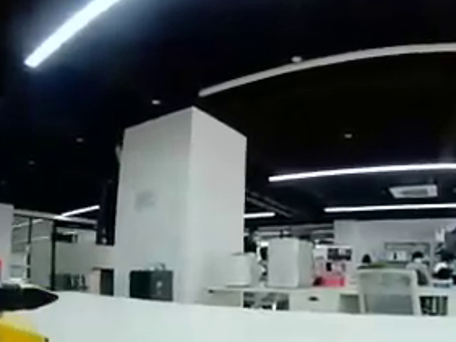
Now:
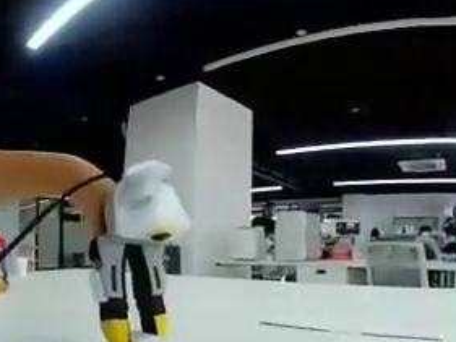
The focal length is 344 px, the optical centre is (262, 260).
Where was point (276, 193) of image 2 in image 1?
[268, 219]
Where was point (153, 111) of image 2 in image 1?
[147, 135]
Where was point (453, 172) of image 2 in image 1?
[444, 198]
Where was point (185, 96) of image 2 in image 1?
[180, 121]
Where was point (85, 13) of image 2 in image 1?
[84, 34]
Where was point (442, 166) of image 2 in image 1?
[433, 192]
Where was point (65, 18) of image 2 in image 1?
[65, 38]
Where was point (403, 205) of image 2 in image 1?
[394, 230]
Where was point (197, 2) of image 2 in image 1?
[194, 26]
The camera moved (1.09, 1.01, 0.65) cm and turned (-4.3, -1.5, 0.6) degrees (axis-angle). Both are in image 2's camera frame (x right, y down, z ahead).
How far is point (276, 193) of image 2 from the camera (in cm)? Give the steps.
In image 1: (268, 219)
Lens distortion: small
Without the rotation = (268, 219) rotated by (4.3, 1.5, -0.6) degrees = (277, 192)
Parallax in x = 277 − 276 = 1 px, too small to triangulate
Depth by eye ≈ 548.3 cm
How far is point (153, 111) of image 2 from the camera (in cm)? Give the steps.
In image 1: (147, 135)
Lens distortion: too large to triangulate
Depth by eye ≈ 347.9 cm
